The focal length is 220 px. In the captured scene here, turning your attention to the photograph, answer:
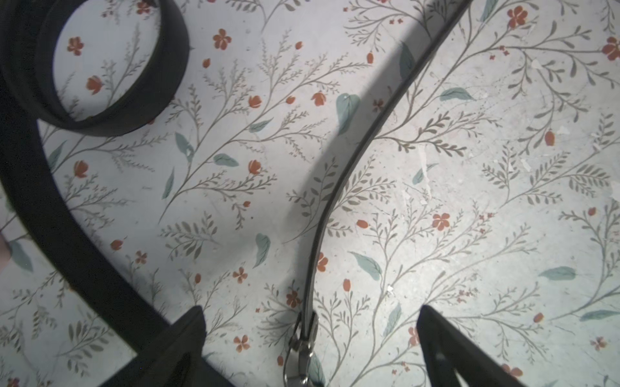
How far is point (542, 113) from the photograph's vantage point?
17.0 centimetres

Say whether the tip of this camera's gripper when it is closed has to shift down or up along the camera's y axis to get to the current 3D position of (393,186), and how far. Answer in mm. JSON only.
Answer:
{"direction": "up", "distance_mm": 56}

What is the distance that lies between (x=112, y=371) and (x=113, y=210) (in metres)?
0.136

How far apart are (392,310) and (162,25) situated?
27.8 cm

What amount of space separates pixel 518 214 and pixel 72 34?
1.366 ft

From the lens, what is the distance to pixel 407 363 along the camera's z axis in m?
0.176

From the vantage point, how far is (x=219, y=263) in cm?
18.9

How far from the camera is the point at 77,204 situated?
20.1 cm

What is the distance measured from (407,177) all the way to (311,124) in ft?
0.294

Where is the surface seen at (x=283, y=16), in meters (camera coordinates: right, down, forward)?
(-0.023, -0.143, 0.187)

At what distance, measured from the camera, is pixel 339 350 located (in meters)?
0.180

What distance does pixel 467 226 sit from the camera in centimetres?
17.3

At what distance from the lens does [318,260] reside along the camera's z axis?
0.598ft

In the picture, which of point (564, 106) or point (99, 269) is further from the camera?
point (99, 269)

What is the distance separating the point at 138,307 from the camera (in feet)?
0.617

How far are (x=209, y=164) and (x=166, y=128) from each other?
0.168 feet

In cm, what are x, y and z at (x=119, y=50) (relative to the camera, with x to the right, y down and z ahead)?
(-17.5, -12.3, 20.0)

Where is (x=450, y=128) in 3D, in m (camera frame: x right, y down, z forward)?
(0.113, -0.050, 0.175)

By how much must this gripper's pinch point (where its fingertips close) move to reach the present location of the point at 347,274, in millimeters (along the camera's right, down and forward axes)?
(31, 13, 85)

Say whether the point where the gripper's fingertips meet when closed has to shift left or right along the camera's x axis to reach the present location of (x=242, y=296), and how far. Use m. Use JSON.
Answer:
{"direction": "left", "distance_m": 0.058}

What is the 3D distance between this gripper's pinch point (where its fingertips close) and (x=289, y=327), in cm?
10.6

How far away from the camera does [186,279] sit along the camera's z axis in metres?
0.192

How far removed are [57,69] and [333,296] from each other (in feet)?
1.052
